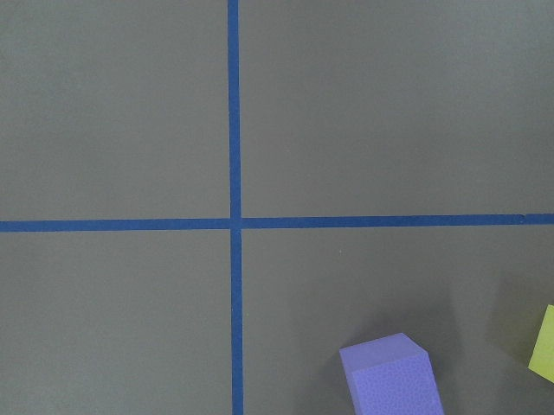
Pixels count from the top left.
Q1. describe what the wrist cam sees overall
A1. A plain grey surface is split into four areas by two crossing blue lines. A purple block sits in the lower right area, cut off by the bottom of the frame. Part of a yellow object shows at the right edge.

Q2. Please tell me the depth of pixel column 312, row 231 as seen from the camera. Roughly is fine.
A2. 372 millimeters

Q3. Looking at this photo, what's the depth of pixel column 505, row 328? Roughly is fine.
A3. 372 millimeters

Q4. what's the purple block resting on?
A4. the grey surface

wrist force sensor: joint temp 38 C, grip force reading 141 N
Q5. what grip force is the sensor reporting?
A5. 141 N

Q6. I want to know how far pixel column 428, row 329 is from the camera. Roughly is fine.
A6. 372 millimeters

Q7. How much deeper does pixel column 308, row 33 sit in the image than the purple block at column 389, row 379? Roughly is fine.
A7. 66 millimeters

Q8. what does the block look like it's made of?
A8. It looks like foam, though it could be another matte material.

